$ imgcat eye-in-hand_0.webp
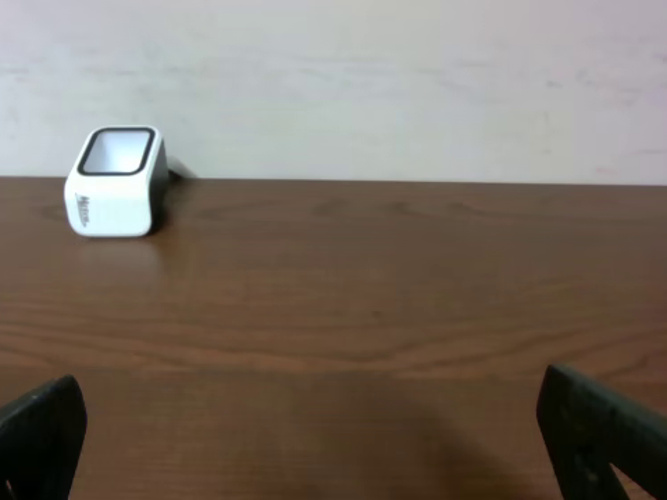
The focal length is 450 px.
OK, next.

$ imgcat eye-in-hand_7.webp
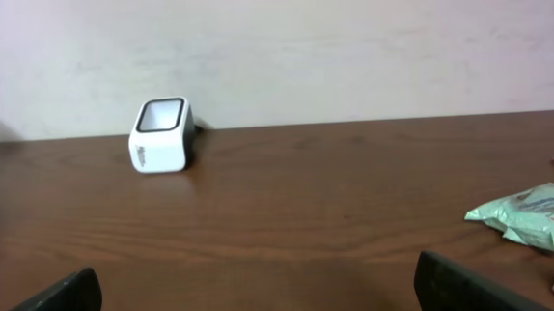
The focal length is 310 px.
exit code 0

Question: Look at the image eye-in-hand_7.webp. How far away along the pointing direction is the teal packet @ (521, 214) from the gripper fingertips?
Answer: 18.1cm

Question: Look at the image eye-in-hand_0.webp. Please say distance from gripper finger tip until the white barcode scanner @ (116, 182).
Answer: 41.9cm

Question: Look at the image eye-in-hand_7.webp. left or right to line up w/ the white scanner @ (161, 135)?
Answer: left

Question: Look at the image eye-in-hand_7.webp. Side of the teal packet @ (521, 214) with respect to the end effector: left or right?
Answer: right

